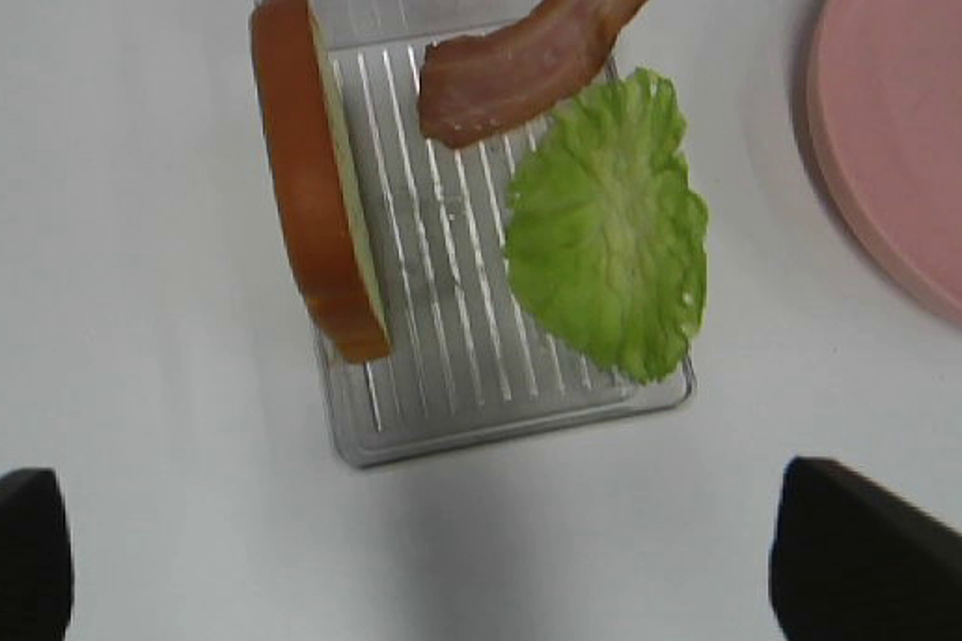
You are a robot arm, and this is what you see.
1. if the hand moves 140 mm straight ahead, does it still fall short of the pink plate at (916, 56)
Yes
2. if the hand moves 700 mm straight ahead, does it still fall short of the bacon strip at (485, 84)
No
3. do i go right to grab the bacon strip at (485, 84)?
Yes
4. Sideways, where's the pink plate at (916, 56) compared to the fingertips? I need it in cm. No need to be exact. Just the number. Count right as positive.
+22
